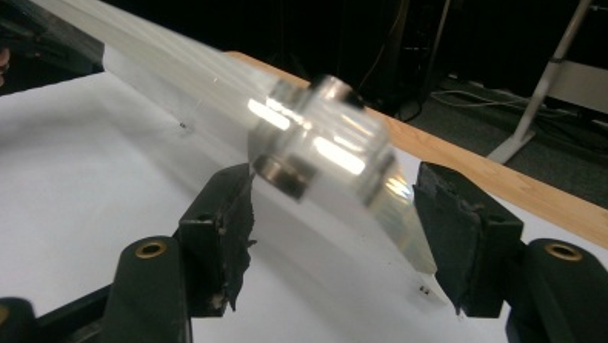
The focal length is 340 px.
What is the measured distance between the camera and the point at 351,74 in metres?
1.773

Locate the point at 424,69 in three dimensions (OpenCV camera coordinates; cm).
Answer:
(61.3, -51.9, 171.5)

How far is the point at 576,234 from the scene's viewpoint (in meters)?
0.309

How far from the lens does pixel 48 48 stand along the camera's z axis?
286 millimetres

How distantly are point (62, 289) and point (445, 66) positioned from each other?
2.211m

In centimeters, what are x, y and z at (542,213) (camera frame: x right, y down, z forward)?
(23.5, 4.1, 33.0)

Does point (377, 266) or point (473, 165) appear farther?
point (473, 165)

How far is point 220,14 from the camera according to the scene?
1.566 m

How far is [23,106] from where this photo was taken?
437mm

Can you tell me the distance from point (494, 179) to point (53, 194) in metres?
0.447

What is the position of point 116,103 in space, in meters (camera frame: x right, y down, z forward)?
(-0.255, -0.092, 0.449)

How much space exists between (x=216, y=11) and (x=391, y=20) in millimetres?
799

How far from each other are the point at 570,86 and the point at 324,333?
1616 mm

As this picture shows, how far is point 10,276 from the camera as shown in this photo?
0.768 ft

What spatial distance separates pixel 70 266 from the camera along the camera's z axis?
0.792ft

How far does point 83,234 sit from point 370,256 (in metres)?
0.230

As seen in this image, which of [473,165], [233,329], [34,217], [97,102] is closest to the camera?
[233,329]

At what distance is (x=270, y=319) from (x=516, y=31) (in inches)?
79.80

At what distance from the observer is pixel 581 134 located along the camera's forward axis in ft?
5.355

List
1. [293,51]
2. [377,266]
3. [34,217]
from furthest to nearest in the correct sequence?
[293,51]
[34,217]
[377,266]

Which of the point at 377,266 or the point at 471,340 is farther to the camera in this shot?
the point at 377,266

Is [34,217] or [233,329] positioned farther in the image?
[34,217]

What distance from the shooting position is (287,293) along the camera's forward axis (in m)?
0.231
